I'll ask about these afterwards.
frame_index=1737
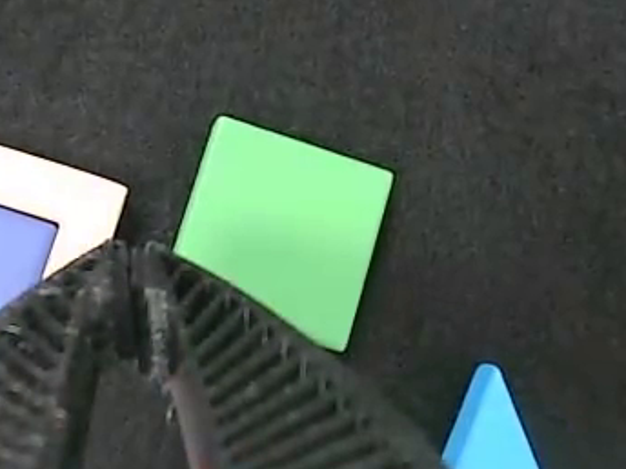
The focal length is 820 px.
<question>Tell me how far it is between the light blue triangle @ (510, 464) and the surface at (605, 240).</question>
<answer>Around 5.0 centimeters, point to point.</answer>
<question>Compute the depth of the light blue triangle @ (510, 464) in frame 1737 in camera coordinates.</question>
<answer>Around 16.1 centimeters.</answer>
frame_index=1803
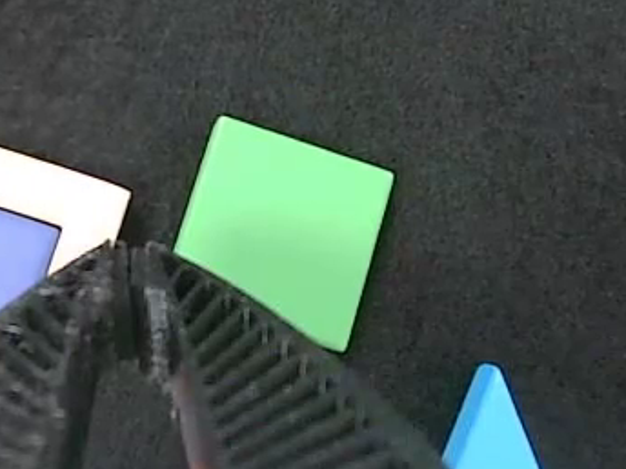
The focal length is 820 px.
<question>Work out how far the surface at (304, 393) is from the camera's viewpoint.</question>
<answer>Roughly 10.1 centimeters from the viewpoint.</answer>
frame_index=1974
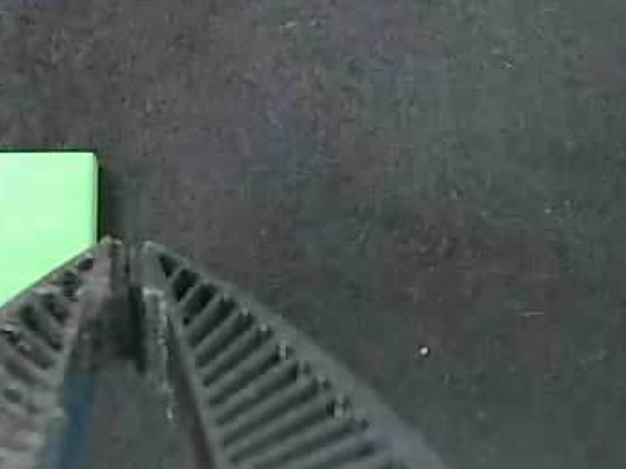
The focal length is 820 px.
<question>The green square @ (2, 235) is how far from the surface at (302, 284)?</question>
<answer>Estimated: 6.0 centimeters.</answer>
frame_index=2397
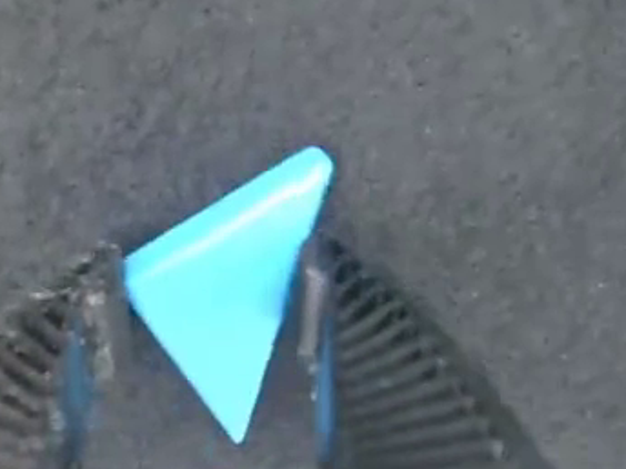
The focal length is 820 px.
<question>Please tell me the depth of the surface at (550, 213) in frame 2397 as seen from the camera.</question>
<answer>The surface at (550, 213) in frame 2397 sits about 13.7 centimeters away.</answer>
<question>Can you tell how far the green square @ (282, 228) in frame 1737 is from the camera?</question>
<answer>Somewhere near 15.5 centimeters.</answer>
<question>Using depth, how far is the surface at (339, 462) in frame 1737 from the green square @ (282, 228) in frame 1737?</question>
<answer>Close to 6.8 centimeters.</answer>
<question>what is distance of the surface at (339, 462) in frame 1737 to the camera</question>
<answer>9.2 centimeters from the camera.</answer>
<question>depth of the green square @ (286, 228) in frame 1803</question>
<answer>The camera is 15.5 centimeters from the green square @ (286, 228) in frame 1803.</answer>
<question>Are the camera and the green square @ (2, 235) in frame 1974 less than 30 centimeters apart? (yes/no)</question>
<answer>Yes.</answer>
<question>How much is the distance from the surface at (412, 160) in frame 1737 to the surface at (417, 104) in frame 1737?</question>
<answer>Around 1.2 centimeters.</answer>
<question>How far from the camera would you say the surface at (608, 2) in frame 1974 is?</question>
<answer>Somewhere near 18.6 centimeters.</answer>
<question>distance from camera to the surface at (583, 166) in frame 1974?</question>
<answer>The camera is 18.1 centimeters from the surface at (583, 166) in frame 1974.</answer>
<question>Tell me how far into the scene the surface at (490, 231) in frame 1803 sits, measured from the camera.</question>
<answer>Roughly 17.3 centimeters.</answer>
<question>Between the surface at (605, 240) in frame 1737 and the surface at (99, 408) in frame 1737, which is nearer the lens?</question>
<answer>The closer one is the surface at (99, 408) in frame 1737.</answer>
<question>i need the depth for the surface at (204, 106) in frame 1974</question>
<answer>Roughly 17.1 centimeters.</answer>
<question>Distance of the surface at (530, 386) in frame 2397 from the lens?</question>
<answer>Its depth is about 15.1 centimeters.</answer>
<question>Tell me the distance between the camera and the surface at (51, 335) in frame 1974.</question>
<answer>Its depth is about 10.5 centimeters.</answer>
